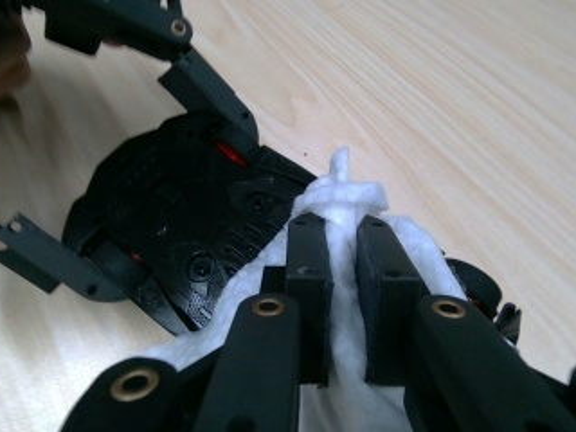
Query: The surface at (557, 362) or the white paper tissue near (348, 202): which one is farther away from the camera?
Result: The surface at (557, 362) is more distant.
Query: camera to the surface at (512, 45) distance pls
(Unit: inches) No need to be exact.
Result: 10 in.
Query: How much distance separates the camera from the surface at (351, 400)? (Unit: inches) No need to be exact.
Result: Around 3 in.
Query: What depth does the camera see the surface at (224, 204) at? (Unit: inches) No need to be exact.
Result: The surface at (224, 204) sits about 5 in away.
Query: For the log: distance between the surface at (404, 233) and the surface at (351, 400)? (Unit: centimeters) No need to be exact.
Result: Estimated: 4 cm.
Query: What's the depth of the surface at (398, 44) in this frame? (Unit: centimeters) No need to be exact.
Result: About 25 cm.
